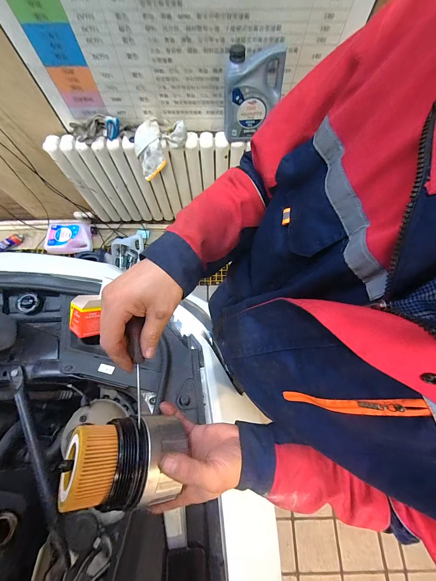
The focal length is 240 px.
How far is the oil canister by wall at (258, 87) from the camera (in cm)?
91.2
